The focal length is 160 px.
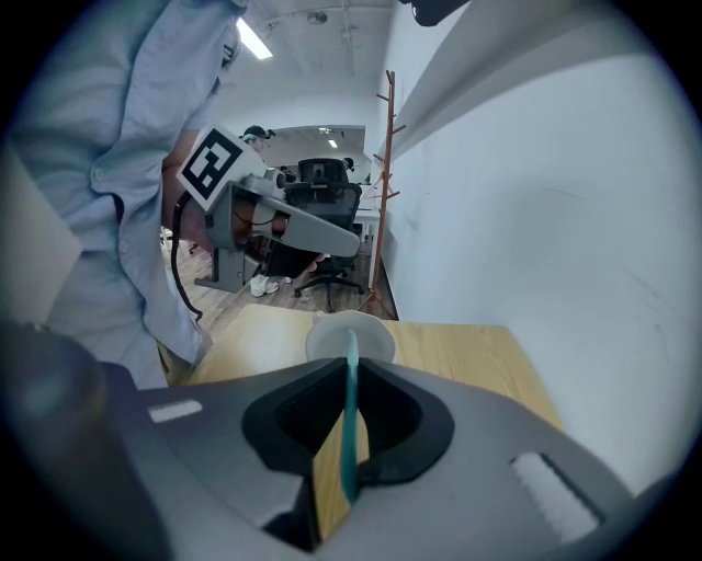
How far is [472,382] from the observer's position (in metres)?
0.205

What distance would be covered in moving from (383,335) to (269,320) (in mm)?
225

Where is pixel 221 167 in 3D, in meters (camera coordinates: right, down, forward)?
(-0.110, -0.092, 0.101)

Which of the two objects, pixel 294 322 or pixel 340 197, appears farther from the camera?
pixel 340 197

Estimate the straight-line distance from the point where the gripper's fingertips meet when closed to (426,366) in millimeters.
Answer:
204

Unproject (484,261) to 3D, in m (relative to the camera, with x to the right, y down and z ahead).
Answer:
(0.383, -0.047, 0.406)

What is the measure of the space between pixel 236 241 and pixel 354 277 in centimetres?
187.4

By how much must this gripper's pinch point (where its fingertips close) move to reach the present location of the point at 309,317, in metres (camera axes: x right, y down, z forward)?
(-0.078, 0.026, 0.212)

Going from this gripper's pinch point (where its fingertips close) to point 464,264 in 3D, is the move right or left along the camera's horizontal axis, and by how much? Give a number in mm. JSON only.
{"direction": "right", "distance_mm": 393}

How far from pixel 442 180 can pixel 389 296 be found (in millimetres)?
1222

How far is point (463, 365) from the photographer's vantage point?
0.767 feet

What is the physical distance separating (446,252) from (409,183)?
78.4 cm

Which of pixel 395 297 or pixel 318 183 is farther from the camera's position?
pixel 395 297

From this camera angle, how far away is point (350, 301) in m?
1.618

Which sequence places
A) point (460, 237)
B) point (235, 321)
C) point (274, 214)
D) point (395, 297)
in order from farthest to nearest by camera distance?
point (395, 297)
point (460, 237)
point (235, 321)
point (274, 214)

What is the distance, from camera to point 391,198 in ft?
5.848

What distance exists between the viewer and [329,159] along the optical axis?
32.76 inches

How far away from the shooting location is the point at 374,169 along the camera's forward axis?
2709mm

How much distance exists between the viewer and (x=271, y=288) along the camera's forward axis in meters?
1.662

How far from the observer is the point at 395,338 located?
0.287 meters

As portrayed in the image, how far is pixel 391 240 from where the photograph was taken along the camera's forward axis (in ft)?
5.660

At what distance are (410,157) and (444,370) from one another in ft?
4.538

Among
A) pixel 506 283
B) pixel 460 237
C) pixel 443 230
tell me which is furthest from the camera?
pixel 443 230

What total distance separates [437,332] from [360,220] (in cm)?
127.1

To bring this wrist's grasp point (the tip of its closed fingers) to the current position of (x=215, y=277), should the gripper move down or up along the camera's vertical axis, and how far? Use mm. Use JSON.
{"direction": "up", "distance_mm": 53}

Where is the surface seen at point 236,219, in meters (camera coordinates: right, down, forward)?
(-0.103, -0.051, 0.125)
